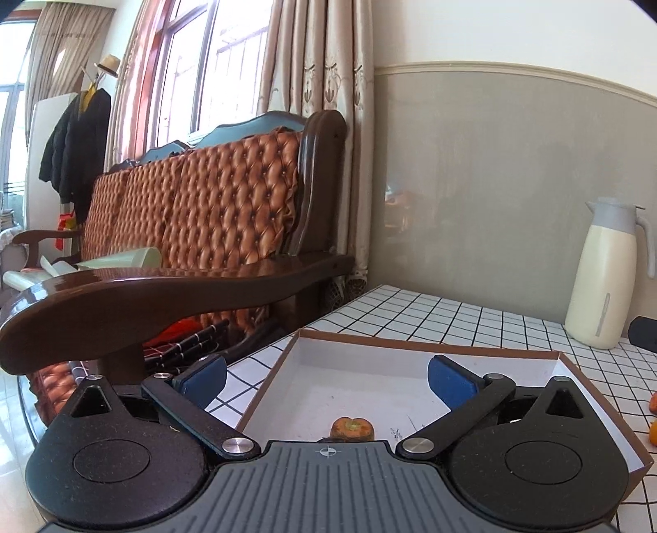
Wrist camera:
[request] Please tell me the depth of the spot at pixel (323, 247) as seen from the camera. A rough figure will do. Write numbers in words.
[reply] twenty-seven inches
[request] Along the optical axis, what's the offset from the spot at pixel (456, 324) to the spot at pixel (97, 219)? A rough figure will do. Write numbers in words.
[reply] twenty-nine inches
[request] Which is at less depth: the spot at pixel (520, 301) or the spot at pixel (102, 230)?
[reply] the spot at pixel (520, 301)
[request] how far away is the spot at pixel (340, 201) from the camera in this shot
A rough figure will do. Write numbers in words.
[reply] twenty-eight inches
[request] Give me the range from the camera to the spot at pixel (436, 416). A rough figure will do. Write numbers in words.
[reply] ten inches
